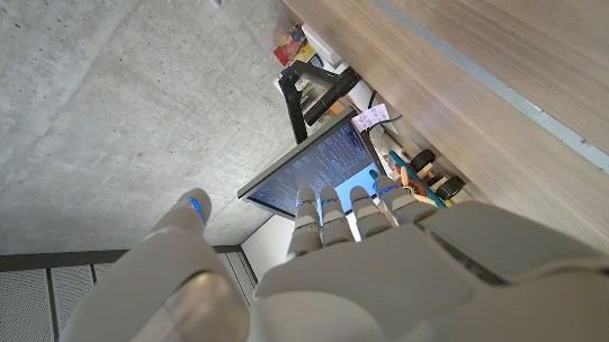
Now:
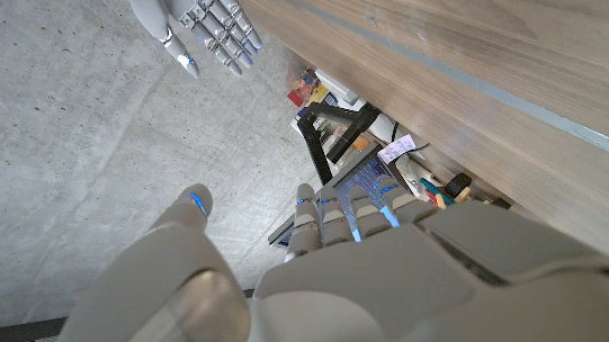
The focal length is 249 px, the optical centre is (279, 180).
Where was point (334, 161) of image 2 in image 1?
[310, 123]
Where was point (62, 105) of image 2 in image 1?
[16, 21]
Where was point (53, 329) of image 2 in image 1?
[13, 264]
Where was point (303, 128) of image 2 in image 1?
[284, 87]
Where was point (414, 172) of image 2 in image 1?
[387, 146]
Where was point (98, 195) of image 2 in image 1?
[61, 131]
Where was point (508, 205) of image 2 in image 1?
[462, 183]
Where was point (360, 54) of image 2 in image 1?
[343, 7]
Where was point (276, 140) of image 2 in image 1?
[257, 98]
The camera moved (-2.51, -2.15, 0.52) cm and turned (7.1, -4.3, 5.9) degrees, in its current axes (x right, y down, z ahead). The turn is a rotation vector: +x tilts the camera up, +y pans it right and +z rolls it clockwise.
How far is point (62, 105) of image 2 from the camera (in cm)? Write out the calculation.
In image 1: (16, 21)
Lens distortion: small, but non-square pixels can throw off triangulation
Depth by eye ≈ 72.4 cm
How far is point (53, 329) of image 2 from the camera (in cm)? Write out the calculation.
In image 1: (13, 264)
Lens distortion: small, but non-square pixels can throw off triangulation
Depth by eye ≈ 118.3 cm
